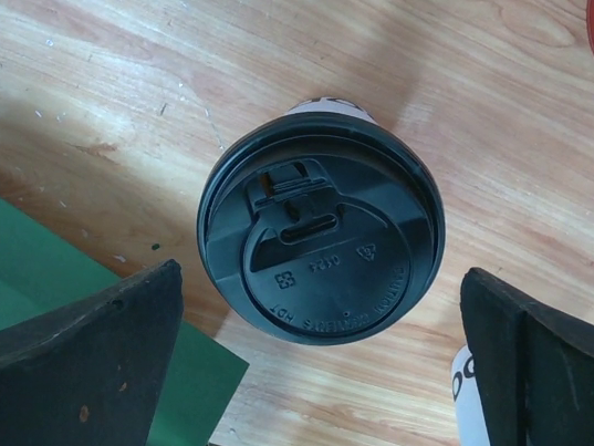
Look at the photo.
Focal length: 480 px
Straight-line range from the fingertips to the black lid: 18 mm.
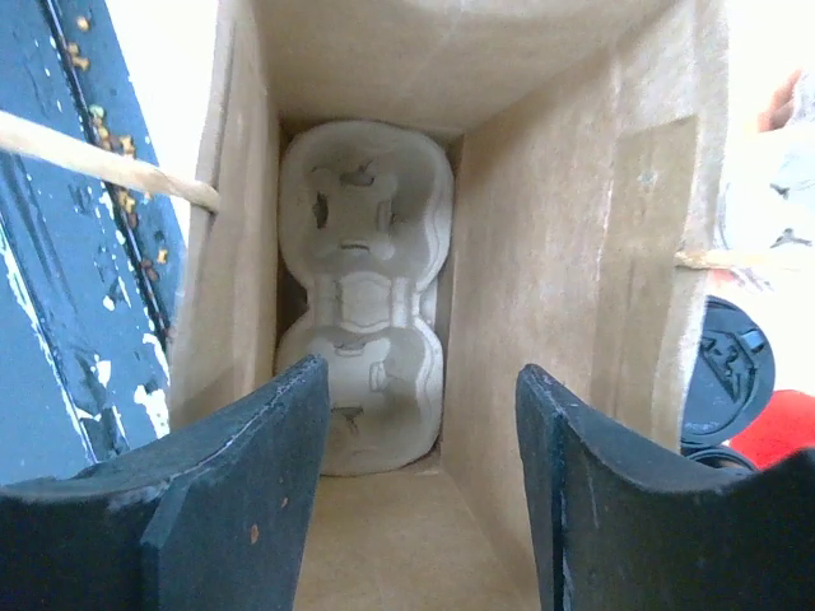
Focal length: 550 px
Straight-line range from the fingertips to the black lid at x=731, y=387: 238 mm.
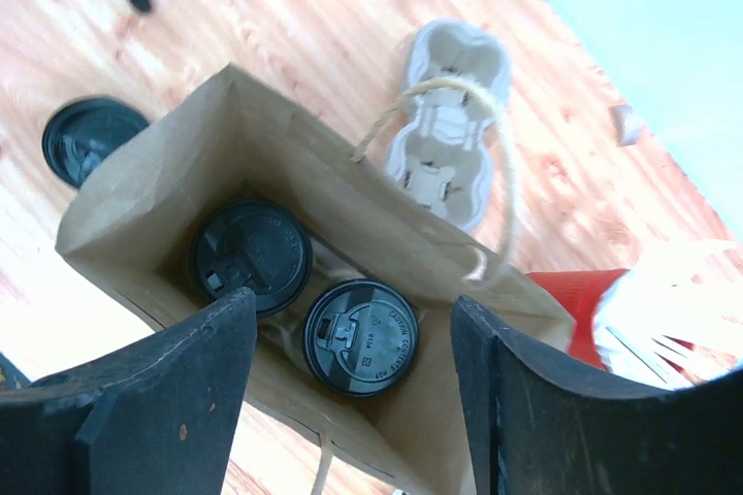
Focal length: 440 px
Straight-line range from the fingertips to the black plastic lid at x=360, y=332: 185 mm.
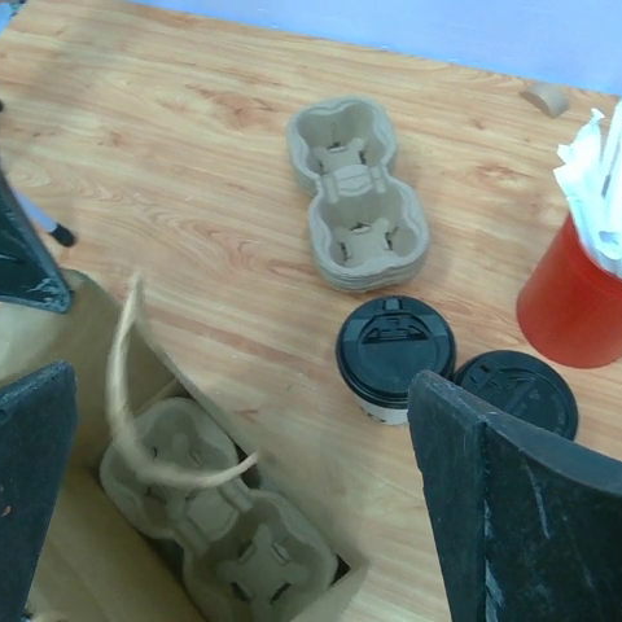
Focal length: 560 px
Straight-line range from the fingertips to the black lid at x=395, y=340: 289 mm.
